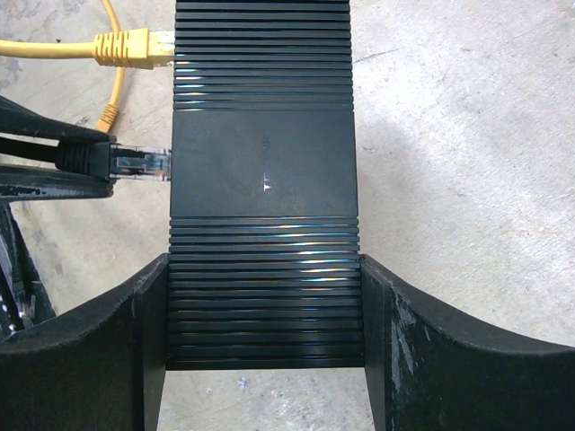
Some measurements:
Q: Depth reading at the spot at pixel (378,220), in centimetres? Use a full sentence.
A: The camera is separated from the spot at pixel (378,220) by 21.9 centimetres.
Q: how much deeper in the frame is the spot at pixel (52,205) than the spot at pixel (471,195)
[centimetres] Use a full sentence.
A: The depth gap between the spot at pixel (471,195) and the farther spot at pixel (52,205) is 8.6 centimetres.
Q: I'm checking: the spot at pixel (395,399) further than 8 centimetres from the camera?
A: Yes.
